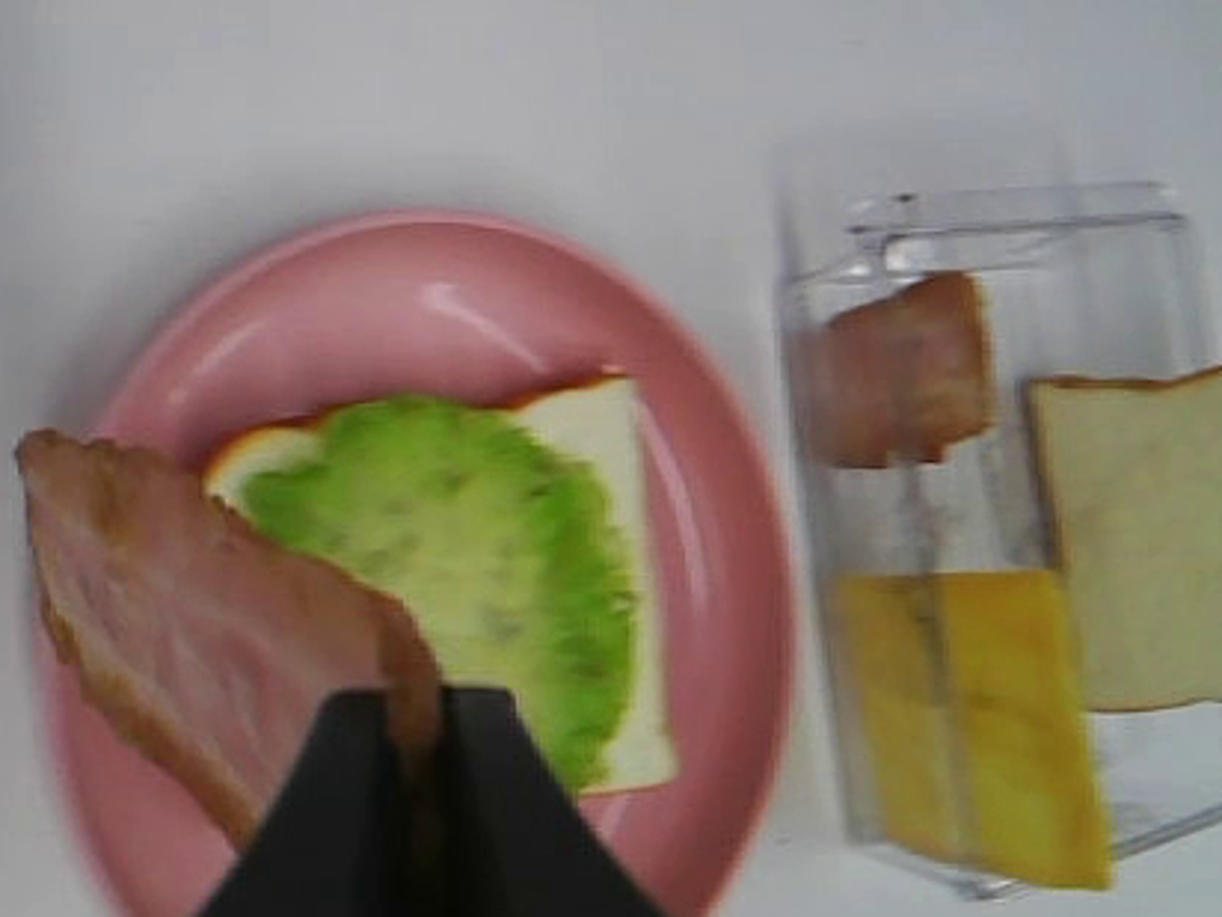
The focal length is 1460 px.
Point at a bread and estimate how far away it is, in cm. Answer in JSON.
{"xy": [1199, 491], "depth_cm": 44.9}
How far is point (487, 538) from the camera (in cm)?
36.3
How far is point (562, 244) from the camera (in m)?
0.378
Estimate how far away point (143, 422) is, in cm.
34.2
